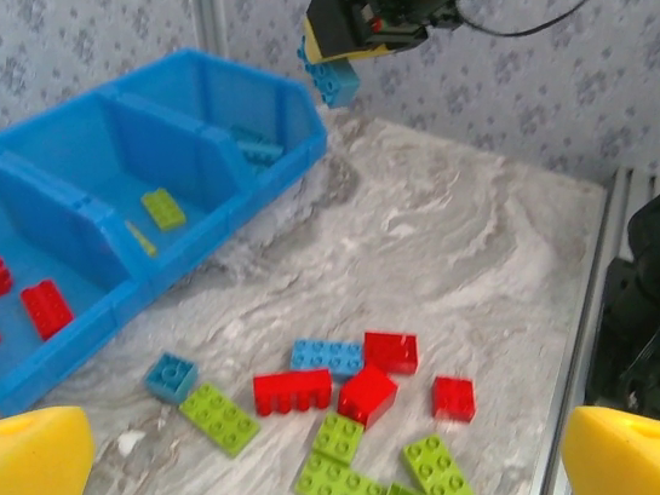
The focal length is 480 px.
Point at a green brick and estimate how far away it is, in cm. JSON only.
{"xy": [207, 407], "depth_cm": 39.4}
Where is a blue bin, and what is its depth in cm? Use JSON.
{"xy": [42, 195], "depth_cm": 42.8}
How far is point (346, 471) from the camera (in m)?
0.359
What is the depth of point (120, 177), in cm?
62.1
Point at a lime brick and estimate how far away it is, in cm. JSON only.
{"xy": [328, 484], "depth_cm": 35.2}
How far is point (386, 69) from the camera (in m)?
0.776
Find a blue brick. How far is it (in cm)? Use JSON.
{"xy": [342, 357], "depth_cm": 42.0}
